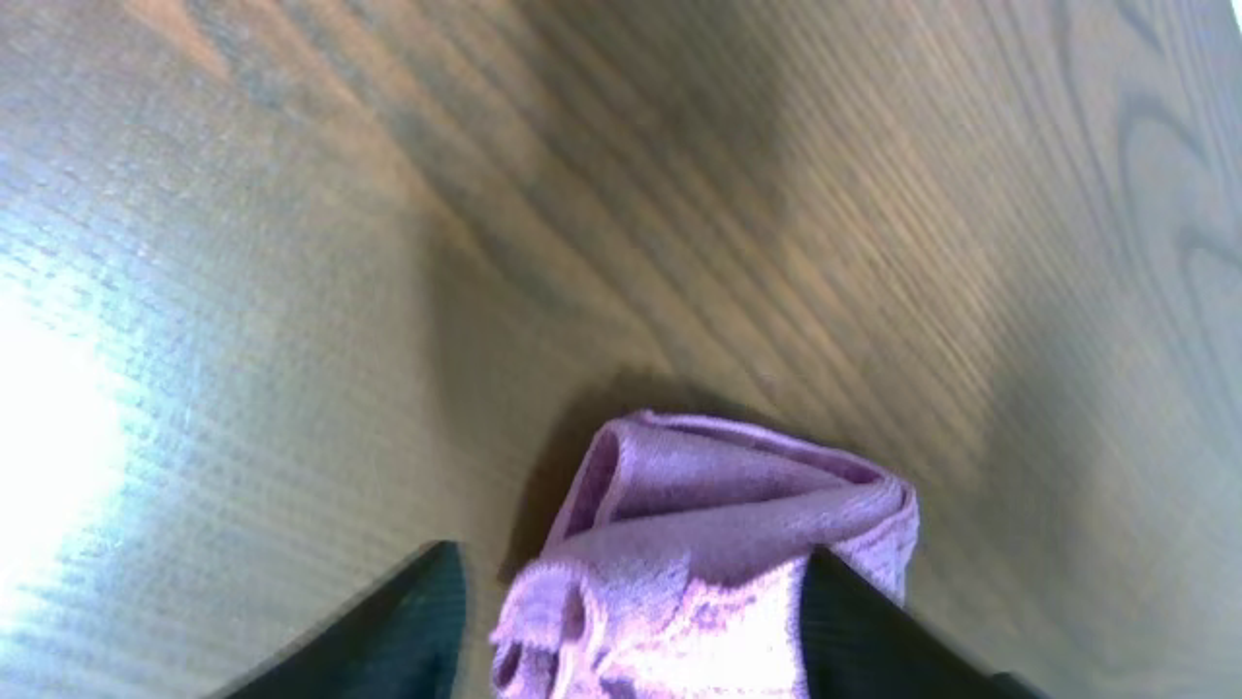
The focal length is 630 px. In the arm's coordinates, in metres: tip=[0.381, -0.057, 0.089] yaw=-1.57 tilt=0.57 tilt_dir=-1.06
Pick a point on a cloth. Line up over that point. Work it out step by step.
Cloth: pixel (649, 612)
Where the gripper would land: (453, 410)
Offset right in the image ≈ 0.032 m
Offset up in the image ≈ -0.041 m
Image right, in the arm's axes = (cos(yaw), sin(yaw)) = (cos(-1.57), sin(-1.57)) = (0.001, -1.000)
Image up, in the arm's axes = (-sin(yaw), cos(yaw)) = (1.000, 0.001)
Move = offset right × image right + offset up × image up = 0.032 × (0.001, -1.000) + (-0.041) × (1.000, 0.001) = (-0.041, -0.032) m
Target = tip + move = (0.381, -0.057) + (-0.041, -0.032) = (0.340, -0.089) m
Distance to move = √((-0.041)² + (-0.032)²) = 0.052 m
Lined up before the move (within 0.02 m)? 0.052 ≥ 0.02, so no
